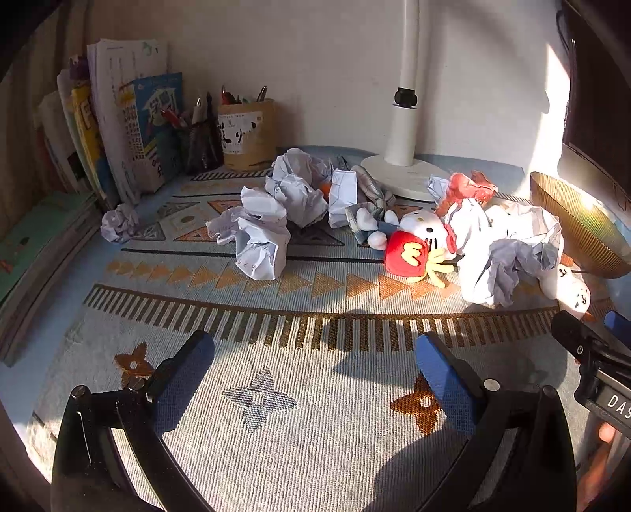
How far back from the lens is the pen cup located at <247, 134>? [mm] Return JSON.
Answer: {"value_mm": 332}
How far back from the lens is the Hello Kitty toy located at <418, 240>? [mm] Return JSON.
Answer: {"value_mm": 183}
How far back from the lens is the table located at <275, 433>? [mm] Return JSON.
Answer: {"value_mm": 109}
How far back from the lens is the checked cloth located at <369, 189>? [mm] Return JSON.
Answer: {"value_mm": 231}
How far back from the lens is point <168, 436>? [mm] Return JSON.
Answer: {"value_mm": 99}
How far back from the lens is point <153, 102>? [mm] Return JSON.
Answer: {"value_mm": 274}
